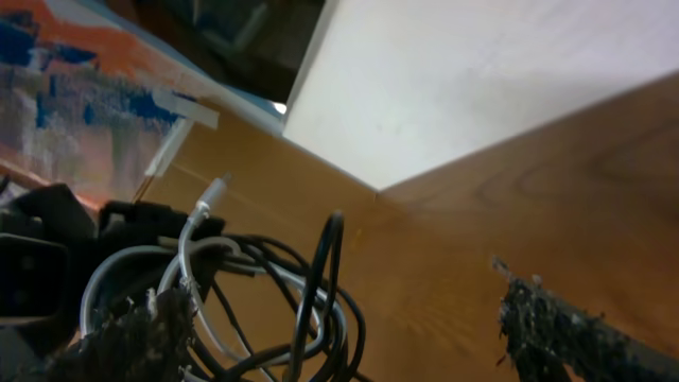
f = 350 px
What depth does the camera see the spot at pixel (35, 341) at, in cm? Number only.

25

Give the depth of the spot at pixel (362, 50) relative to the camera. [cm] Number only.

56

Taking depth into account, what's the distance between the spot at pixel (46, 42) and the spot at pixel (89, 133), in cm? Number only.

27

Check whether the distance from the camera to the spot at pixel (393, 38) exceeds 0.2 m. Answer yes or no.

yes

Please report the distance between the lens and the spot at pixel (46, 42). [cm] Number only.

92

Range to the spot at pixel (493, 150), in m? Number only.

0.61

